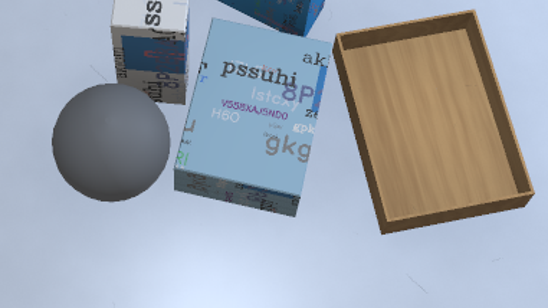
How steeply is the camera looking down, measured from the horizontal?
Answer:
69°.
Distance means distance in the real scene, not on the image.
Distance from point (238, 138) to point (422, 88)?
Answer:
4.9 inches.
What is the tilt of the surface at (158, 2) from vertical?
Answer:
89°.
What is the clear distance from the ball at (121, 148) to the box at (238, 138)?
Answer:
0.2 inches.
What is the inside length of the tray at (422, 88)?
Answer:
4.4 inches.
